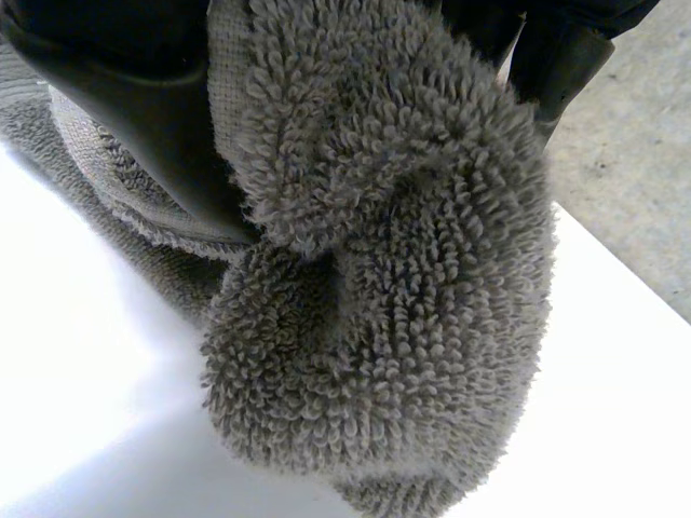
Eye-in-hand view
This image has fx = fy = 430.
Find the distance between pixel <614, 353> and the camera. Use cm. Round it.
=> about 39 cm
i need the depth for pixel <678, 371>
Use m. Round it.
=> about 0.43 m
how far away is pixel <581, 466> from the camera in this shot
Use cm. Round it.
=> about 26 cm
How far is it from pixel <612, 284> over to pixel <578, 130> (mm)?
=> about 231 mm
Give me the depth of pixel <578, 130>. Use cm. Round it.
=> about 61 cm
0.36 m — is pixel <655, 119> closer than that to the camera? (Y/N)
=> N
